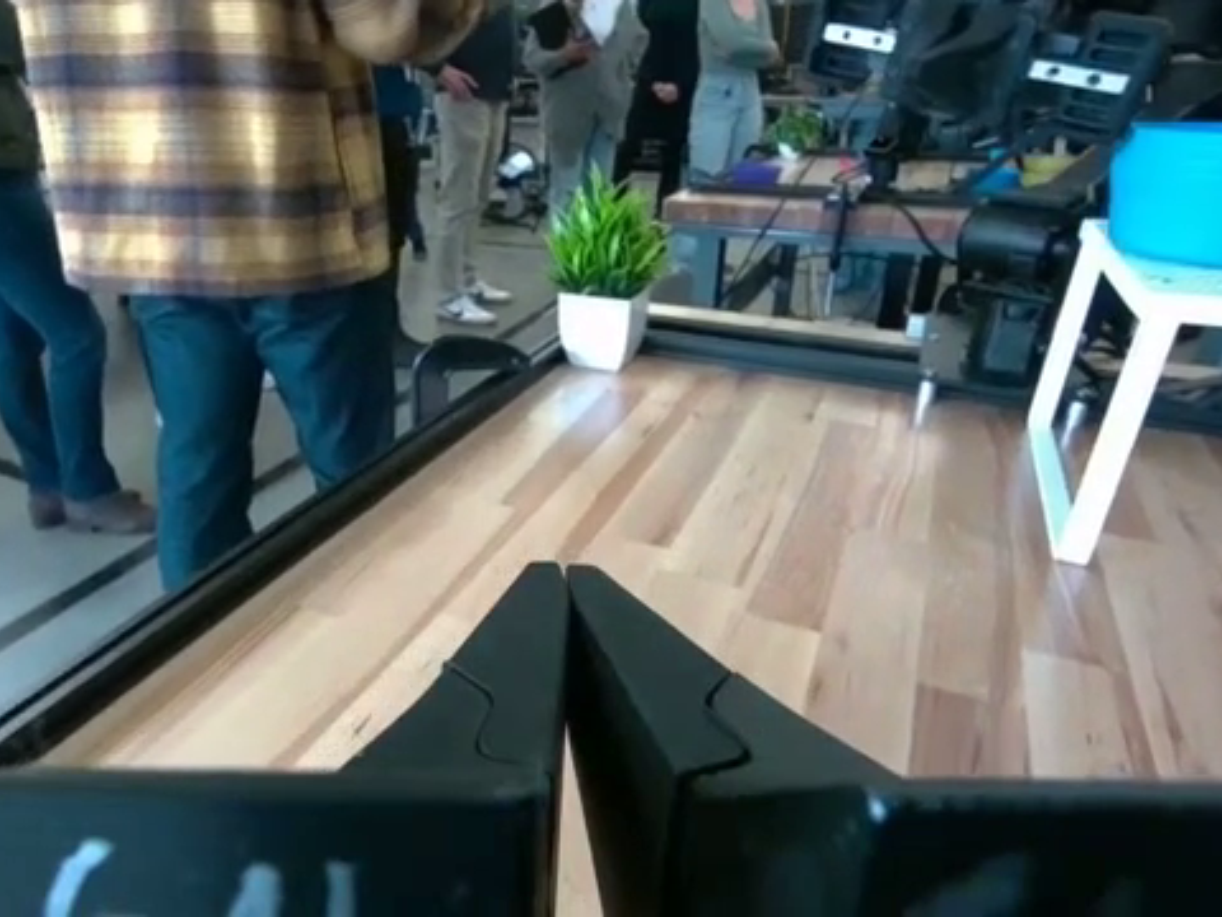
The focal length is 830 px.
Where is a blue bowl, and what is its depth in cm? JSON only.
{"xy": [1210, 192], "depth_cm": 42.2}
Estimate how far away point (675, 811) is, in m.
0.063
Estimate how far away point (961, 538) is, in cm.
49.3
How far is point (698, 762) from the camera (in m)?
0.060
